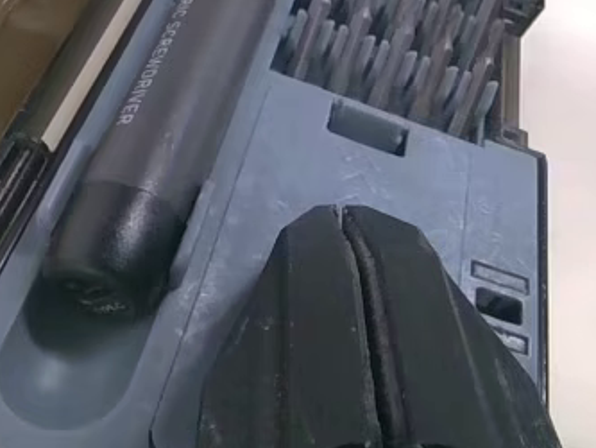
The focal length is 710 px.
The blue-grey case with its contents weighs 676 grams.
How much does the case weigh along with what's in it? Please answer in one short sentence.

The case and its contents weigh 676 grams.

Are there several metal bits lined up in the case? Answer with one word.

Yes

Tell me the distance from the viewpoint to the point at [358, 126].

Approximately 11.9 cm.

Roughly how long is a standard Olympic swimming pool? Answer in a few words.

About 50 metres

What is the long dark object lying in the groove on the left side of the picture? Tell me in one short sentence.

It is a screwdriver.

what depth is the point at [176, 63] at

Approximately 11.0 cm.

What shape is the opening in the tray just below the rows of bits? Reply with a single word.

Rectangular

